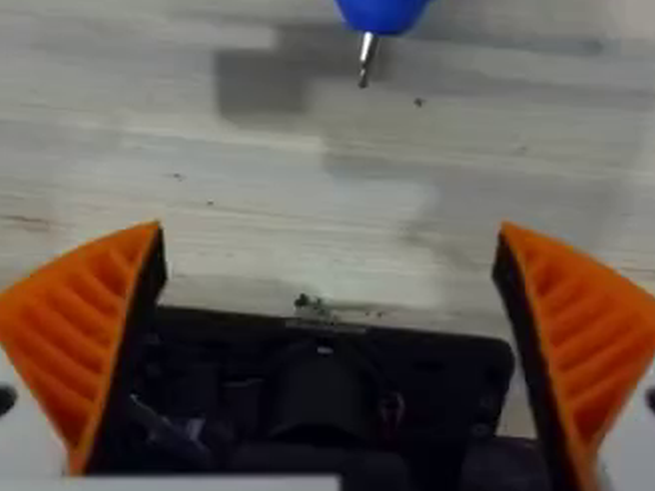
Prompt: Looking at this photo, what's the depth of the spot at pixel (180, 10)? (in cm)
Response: 30.3

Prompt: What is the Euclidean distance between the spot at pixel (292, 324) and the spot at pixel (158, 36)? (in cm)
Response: 16.0

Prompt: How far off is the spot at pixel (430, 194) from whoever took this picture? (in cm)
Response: 34.8

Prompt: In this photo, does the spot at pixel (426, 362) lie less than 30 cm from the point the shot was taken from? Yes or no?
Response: no

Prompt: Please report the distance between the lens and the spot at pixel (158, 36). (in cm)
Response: 30.9

